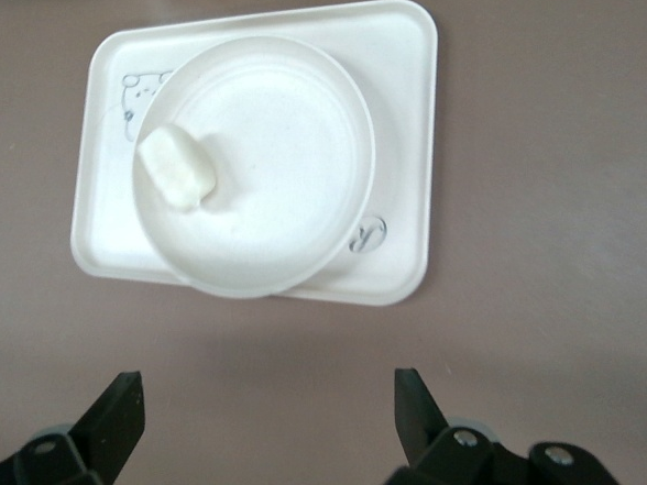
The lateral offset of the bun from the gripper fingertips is seven centimetres to the left.
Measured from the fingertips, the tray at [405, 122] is twenty-one centimetres away.
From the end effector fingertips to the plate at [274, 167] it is nineteen centimetres.
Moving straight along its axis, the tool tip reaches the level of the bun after fifteen centimetres.
